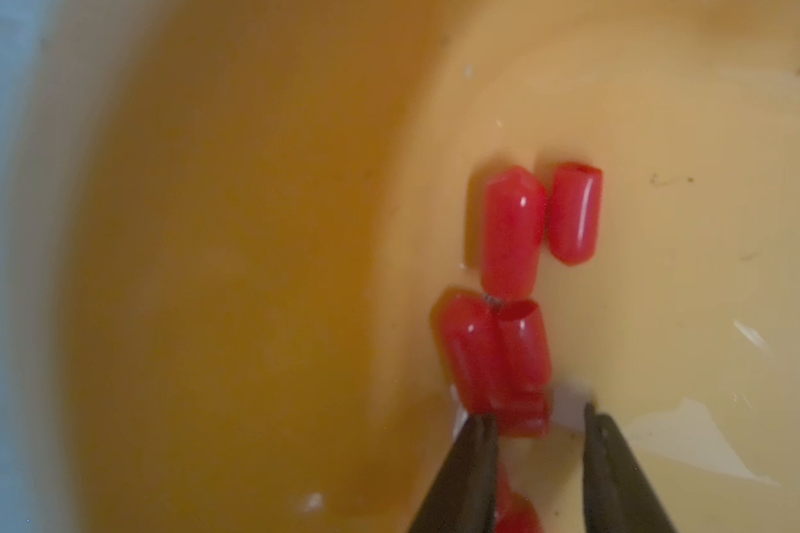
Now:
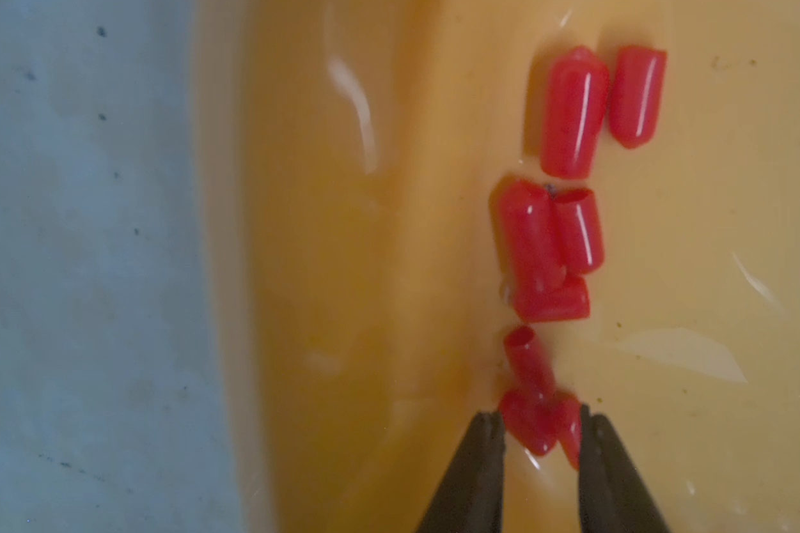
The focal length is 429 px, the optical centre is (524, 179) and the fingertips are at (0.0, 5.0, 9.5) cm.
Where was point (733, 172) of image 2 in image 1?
[677, 286]
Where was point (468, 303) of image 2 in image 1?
[415, 417]
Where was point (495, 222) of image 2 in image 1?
[437, 337]
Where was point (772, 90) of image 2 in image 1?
[710, 207]
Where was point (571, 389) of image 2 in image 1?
[529, 500]
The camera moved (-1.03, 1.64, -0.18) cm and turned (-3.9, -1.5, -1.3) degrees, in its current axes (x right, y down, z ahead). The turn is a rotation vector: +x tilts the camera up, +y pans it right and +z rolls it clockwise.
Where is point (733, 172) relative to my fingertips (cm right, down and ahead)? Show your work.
Match in image 1: (677, 286)
Lens distortion: small
With the camera's turn undone = (677, 286) rotated by (3.9, 1.5, 1.3) degrees = (685, 260)
Shift in y = 260 − 172 = 88 px
Pixels from centre = 260 − 179 = 81 px
Depth = (focal length × move down − pixels from centre × move ahead) / shift = (429 × 1.64 − 81 × (-0.18)) / 88 = (703.56 − (-14.58)) / 88 = 718.14 / 88 = 8.2 cm
Right of the camera = (x − centre x) × depth / focal length = (733 − 524) × 8.2 / 429 = 4.0 cm
Down from the camera = (y − centre y) × depth / focal length = (172 − 179) × 8.2 / 429 = -0.1 cm
From the fingertips = (right, down, depth) − fingertips = (4.0, -0.1, 8.2) − (0.0, 5.0, 9.5) = (4.0, -5.1, -1.3) cm
Is that point where the fingertips would close? no
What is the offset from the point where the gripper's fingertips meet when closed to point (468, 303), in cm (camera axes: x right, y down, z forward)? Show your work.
Match in image 1: (415, 417)
Lens distortion: small, but non-square pixels can throw off triangulation
Depth by eye ≈ 11.0 cm
Right of the camera ≈ -1.4 cm
Down from the camera ≈ 3.0 cm
From the fingertips = (right, down, depth) − fingertips = (-1.4, 3.0, 11.0) − (0.0, 5.0, 9.5) = (-1.4, -2.0, 1.5) cm
Is that point where the fingertips would close? no
